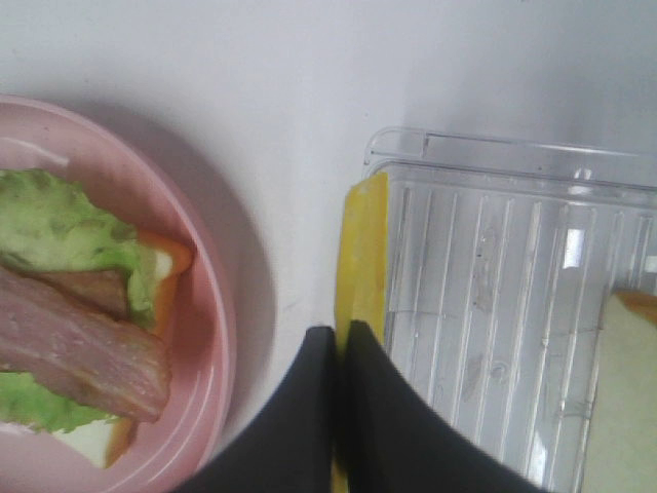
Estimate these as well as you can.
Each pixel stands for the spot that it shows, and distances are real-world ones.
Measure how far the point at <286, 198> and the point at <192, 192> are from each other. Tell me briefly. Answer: Best guess: 1.8 inches.
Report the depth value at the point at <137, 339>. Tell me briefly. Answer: 8.3 inches, roughly.
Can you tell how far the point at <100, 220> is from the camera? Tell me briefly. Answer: 8.6 inches from the camera.
